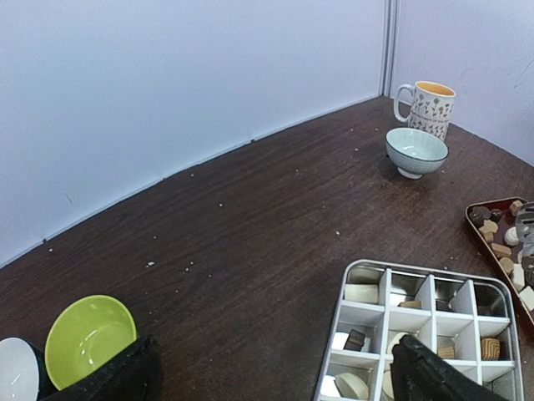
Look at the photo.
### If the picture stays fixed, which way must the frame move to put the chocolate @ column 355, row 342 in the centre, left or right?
right

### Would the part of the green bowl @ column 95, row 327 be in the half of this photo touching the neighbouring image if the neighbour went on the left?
yes

